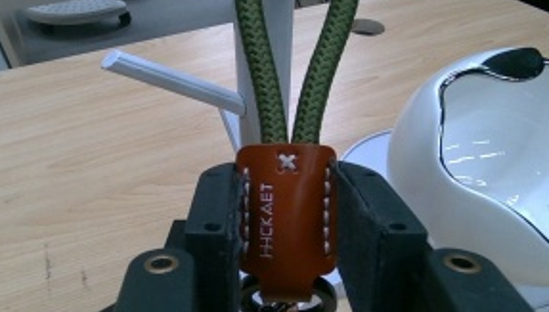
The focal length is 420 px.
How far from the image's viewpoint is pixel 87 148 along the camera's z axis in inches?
13.55

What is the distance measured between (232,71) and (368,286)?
0.387m

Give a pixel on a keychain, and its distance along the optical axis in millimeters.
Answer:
(284, 211), 95 millimeters

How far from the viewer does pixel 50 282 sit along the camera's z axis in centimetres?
24.6

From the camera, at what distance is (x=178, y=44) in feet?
1.607

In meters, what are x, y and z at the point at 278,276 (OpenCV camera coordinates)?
(0.001, 0.028, 0.094)

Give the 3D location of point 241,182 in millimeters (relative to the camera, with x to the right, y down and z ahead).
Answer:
(-8, 6, 96)

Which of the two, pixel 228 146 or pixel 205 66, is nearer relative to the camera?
pixel 228 146

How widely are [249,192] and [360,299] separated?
34 mm

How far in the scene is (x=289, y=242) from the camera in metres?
0.095

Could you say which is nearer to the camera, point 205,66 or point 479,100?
point 479,100

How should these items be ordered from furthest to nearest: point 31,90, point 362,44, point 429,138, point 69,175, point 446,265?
point 362,44 > point 31,90 > point 69,175 > point 429,138 > point 446,265

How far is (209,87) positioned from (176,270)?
94mm

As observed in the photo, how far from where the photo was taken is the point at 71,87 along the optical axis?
0.415 m

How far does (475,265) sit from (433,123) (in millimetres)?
152

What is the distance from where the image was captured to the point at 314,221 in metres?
0.097

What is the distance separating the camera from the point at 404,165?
8.98 inches

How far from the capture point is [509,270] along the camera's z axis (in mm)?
207
